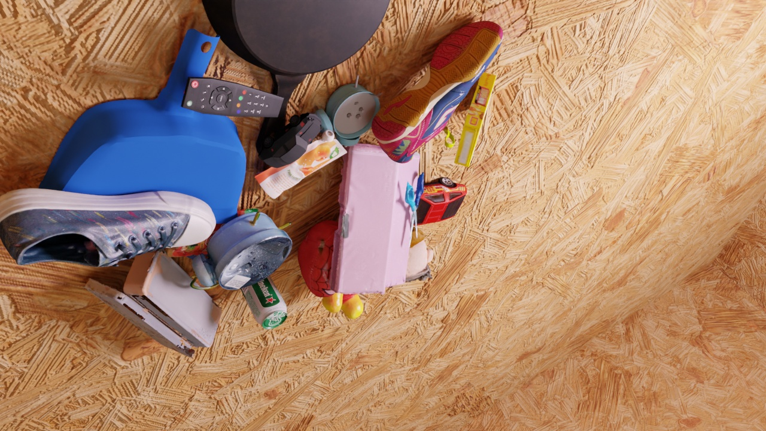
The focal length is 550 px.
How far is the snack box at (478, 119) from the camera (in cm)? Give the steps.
Endpoints: (488, 73), (460, 165)
Real size ≈ 14.8 cm
Apparent size = √((488 − 460)² + (165 − 73)²) = 96 px
Distance = focal length × real size / apparent size = 550 × 14.8 / 96 = 84.8 cm
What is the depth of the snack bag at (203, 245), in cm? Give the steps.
Endpoints: (171, 257), (259, 210)
Real size ≈ 14.5 cm
Apparent size = √((259 − 171)² + (257 − 210)²) = 100 px
Distance = focal length × real size / apparent size = 550 × 14.5 / 100 = 79.8 cm
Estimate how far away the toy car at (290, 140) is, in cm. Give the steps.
Endpoints: (266, 163), (318, 117)
Real size ≈ 9.0 cm
Apparent size = √((318 − 266)² + (163 − 117)²) = 69 px
Distance = focal length × real size / apparent size = 550 × 9.0 / 69 = 71.7 cm
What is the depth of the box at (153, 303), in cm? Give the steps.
Endpoints: (90, 279), (193, 356)
Real size ≈ 19.2 cm
Apparent size = √((193 − 90)² + (356 − 279)²) = 129 px
Distance = focal length × real size / apparent size = 550 × 19.2 / 129 = 81.9 cm
